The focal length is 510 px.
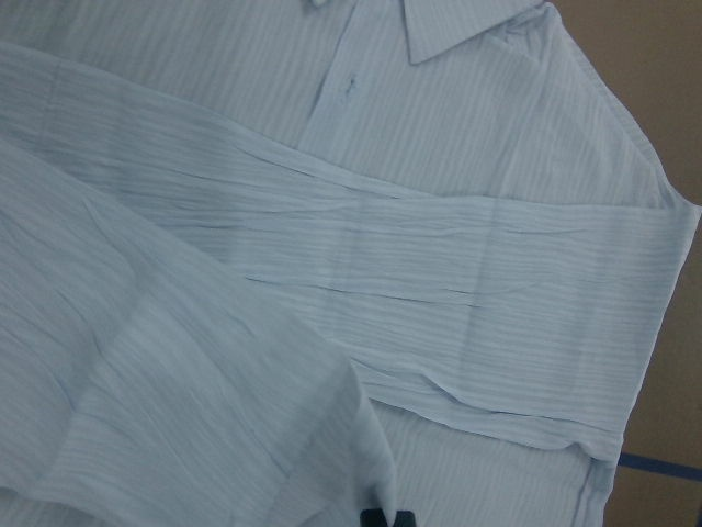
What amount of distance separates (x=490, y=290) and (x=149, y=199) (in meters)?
0.205

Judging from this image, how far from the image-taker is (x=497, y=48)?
316 millimetres

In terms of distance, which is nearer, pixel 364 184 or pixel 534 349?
pixel 364 184

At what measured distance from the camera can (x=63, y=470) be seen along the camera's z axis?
0.209m

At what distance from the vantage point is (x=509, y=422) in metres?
0.328

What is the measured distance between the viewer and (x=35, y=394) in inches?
8.35

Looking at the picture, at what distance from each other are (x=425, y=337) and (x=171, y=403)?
0.150 m

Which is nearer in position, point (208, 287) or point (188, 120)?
point (208, 287)

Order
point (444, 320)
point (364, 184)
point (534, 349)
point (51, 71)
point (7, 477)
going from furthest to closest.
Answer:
point (534, 349), point (444, 320), point (364, 184), point (51, 71), point (7, 477)

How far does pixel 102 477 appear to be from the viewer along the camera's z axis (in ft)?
0.691

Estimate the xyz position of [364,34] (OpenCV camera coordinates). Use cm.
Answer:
(0.7, -12.9, 28.4)

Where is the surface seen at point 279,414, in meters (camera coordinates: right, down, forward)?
(-0.031, 0.063, 0.216)

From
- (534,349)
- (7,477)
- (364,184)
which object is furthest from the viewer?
(534,349)

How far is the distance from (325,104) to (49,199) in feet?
0.466

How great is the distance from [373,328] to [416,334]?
0.029 metres

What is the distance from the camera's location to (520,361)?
0.331 meters

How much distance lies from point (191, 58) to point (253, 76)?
31 mm

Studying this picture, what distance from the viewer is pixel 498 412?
32.4cm

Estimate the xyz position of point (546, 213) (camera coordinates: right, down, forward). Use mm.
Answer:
(129, -35, 337)

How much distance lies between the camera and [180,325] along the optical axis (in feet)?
0.721

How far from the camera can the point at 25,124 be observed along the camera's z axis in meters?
0.224

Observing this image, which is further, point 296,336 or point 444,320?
point 444,320

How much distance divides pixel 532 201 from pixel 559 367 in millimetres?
112
